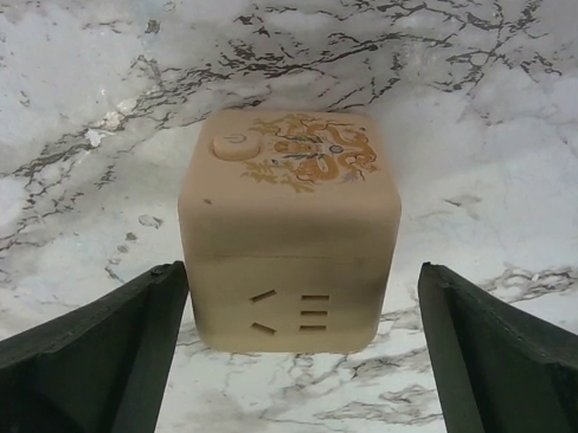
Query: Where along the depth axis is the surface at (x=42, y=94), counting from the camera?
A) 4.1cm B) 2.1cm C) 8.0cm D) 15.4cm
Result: D)
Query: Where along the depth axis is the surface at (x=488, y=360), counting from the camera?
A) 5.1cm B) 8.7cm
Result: B)
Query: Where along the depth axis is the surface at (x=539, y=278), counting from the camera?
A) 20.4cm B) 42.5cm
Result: A)
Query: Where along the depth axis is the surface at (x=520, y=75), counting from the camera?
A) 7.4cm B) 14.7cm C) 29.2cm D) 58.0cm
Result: B)
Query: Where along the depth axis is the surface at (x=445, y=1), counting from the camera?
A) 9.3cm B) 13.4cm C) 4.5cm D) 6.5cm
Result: B)
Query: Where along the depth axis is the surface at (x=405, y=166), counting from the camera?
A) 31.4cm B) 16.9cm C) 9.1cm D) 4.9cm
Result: B)
